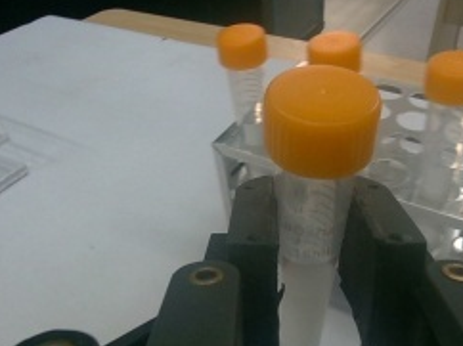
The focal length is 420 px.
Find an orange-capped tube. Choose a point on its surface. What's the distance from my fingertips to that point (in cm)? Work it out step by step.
Where the fingertips would meet: pixel (311, 247), depth ≈ 11.2 cm
Orange-capped tube: pixel (333, 46), depth ≈ 15.4 cm
Ahead = object depth − fingertip depth = 15.4 − 11.2 = 4.2 cm
Right of the fingertips ≈ 1.2 cm
Down from the fingertips ≈ -7.1 cm
Straight-line distance = √(ahead² + right² + down²) = √(4.2² + 1.2² + (-7.1)²) = 8.3 cm
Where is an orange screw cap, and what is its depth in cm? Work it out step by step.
Pixel: (242, 39)
Opposite edges: (217, 46), (266, 46)
Span in the image = 266 − 217 = 49 px
Physical span ≈ 2.0 cm
Depth = focal length × physical span ÷ span in the image = 420 × 2.0 ÷ 49 = 17.1 cm
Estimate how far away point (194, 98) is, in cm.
38.8
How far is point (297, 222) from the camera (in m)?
0.084
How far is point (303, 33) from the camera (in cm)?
185.7
